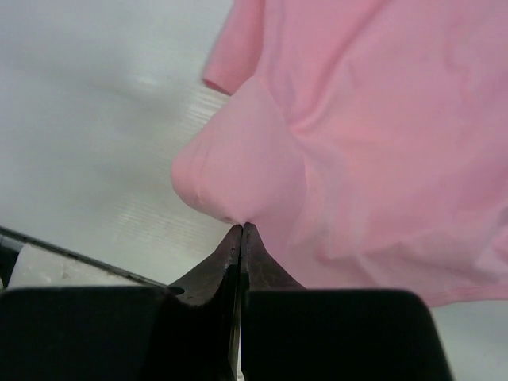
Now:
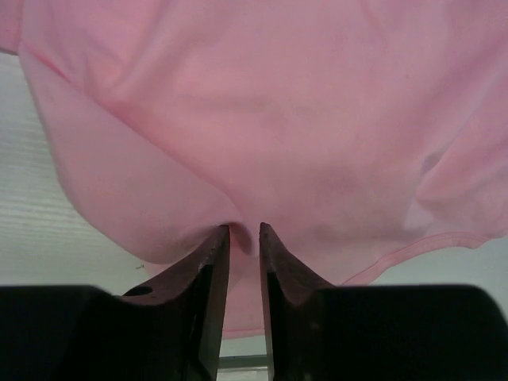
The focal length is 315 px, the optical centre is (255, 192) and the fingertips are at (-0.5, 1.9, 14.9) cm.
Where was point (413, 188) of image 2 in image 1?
[488, 234]
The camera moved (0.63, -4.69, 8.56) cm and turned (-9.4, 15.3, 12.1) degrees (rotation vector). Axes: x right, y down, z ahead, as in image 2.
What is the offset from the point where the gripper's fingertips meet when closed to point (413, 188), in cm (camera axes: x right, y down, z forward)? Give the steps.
In image 1: (488, 234)
Lens distortion: small
With the camera's turn undone = (488, 234) rotated by (9.4, -15.3, -12.1) degrees = (376, 145)
Parallax in y = 145 − 188 = -43 px
Pixels from centre = 145 − 192 = -47 px
Depth = (focal length × move down − pixels from centre × move ahead) ÷ parallax = (315 × (-4.69) − (-47) × 8.56) ÷ (-43) = (-1477.35 − (-402.32)) ÷ (-43) = -1075.03 ÷ (-43) = 25.0 cm
Right of the camera = (x − centre x) × depth ÷ focal length = (413 − 255) × 25.0 ÷ 315 = 12.5 cm
Down from the camera = (y − centre y) × depth ÷ focal length = (188 − 192) × 25.0 ÷ 315 = -0.3 cm
From the fingertips = (right, down, depth) − fingertips = (12.5, -0.3, 25.0) − (-0.5, 1.9, 14.9) = (13.0, -2.2, 10.1) cm
If I closed now, would that point be between the fingertips? no
